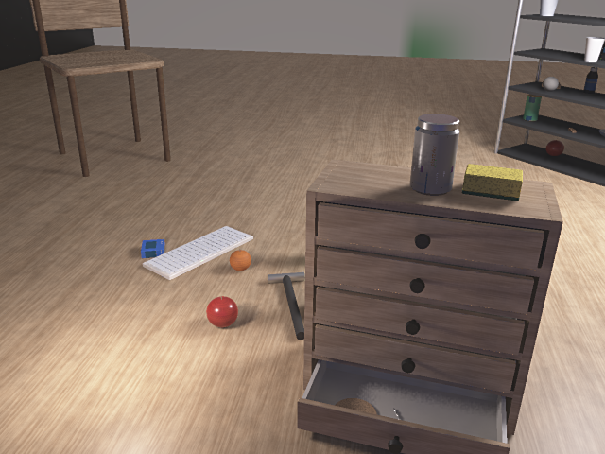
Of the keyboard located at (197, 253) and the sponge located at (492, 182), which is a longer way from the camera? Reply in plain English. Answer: The keyboard is the farther one.
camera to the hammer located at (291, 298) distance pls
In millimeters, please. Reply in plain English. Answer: Maybe 1547 millimeters.
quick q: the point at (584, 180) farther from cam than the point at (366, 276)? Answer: yes
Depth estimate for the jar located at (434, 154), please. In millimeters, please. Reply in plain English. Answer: About 1000 millimeters from the camera.
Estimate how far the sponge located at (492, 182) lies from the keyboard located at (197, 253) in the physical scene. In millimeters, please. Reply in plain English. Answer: Around 1047 millimeters, point to point.
